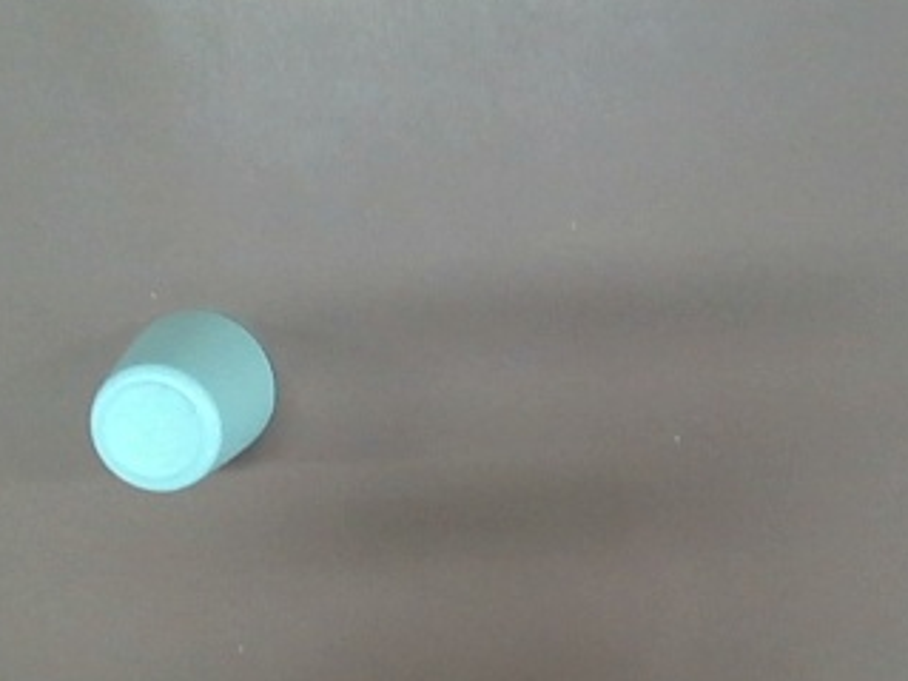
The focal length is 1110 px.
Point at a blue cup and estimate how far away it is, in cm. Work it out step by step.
Position in the image: (189, 397)
Endpoints: (128, 351), (233, 455)
Size in pixels = √((233 − 128)² + (455 − 351)²) = 148 px
Physical size ≈ 6.4 cm
Depth = focal length × physical size ÷ size in pixels = 1110 × 6.4 ÷ 148 = 48.0 cm
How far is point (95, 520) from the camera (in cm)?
56.7
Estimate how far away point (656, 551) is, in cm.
57.3
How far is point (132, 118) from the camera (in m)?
0.503
